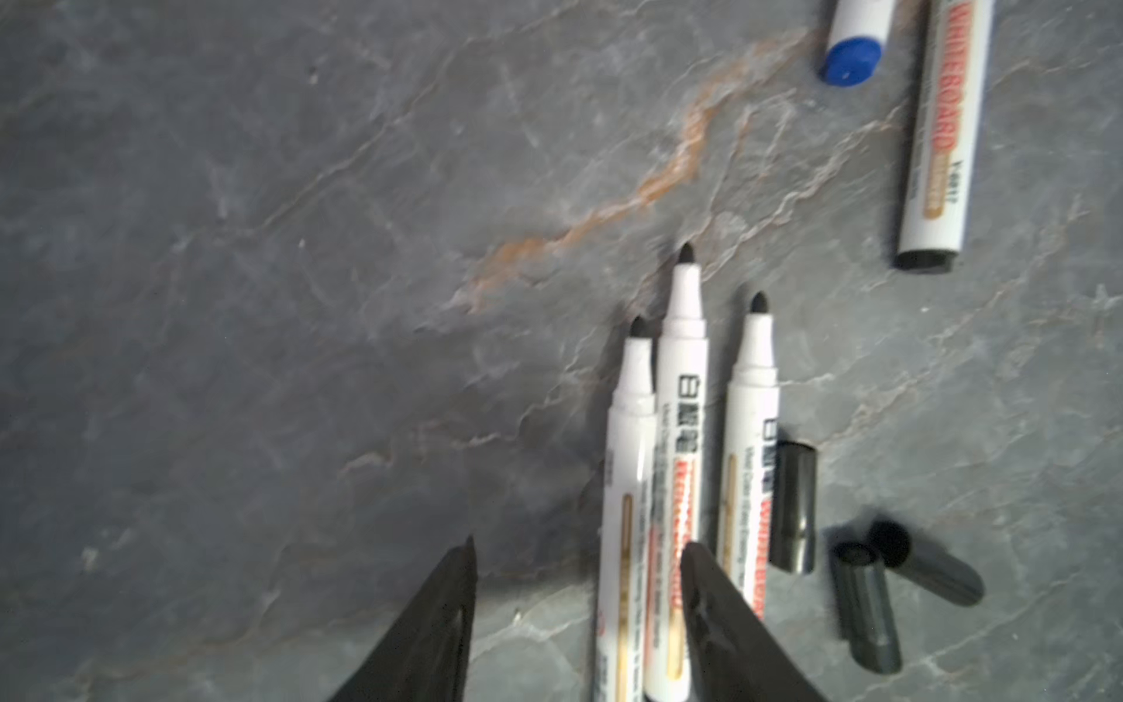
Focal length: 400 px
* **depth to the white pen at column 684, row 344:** 11cm.
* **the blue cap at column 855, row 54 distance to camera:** 11cm.
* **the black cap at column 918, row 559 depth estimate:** 12cm.
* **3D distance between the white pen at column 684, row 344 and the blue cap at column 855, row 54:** 9cm.
